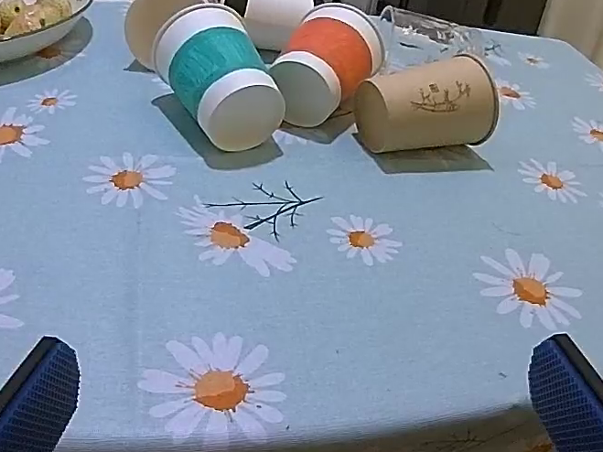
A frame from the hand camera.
To crop this photo so the brown kraft cup located at x=426, y=102 stays in but the orange-sleeved cup located at x=328, y=64 is cut off, which side should I trim from, left or right?
left
If someone who confuses left with right were asked to point at the object on the right here, which would they point at, the orange-sleeved cup located at x=328, y=64 or the teal-sleeved cup located at x=216, y=80?
the teal-sleeved cup
In normalised coordinates running from -1 at the right edge to +1 at the left edge, is the brown kraft cup located at x=426, y=102's horizontal coordinate negative or positive?
negative
Measuring in pixels up from the bottom edge of the photo, is the brown kraft cup located at x=426, y=102 at a lesser height than the black-and-white cup located at x=266, y=2?
yes
